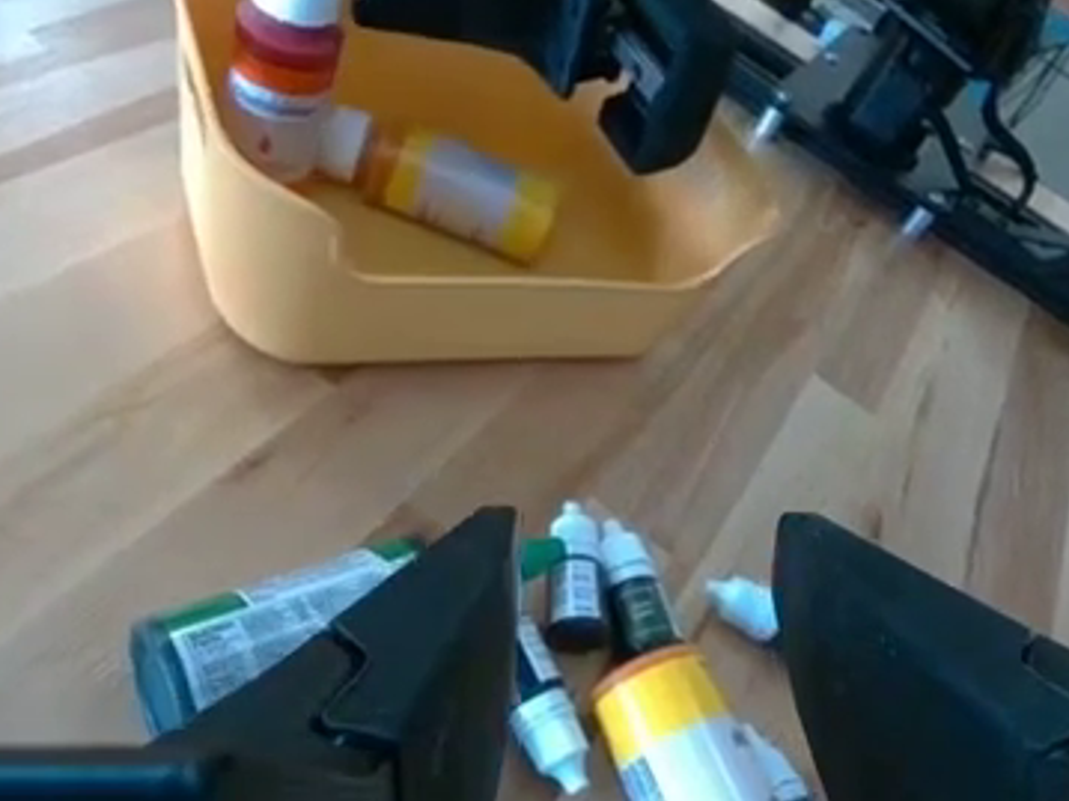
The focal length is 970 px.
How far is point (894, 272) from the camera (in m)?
0.55
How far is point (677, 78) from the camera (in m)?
0.31
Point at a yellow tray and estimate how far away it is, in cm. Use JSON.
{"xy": [340, 284], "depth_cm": 29.8}
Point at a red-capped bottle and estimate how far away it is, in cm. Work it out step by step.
Position in the image: (287, 55)
Edges: (235, 24), (342, 35)
Apparent span = √((342 − 235)² + (35 − 24)²) = 108 px
Actual span ≈ 3.4 cm
Distance = focal length × actual span ÷ apparent span = 970 × 3.4 ÷ 108 = 30.5 cm
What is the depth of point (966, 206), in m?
0.59
